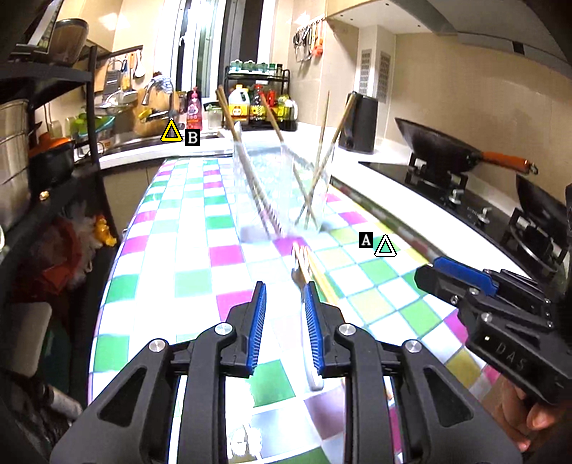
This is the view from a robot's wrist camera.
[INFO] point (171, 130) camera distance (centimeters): 102.7
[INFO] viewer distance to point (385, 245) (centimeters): 35.0
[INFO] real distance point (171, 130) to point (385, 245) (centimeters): 122.2
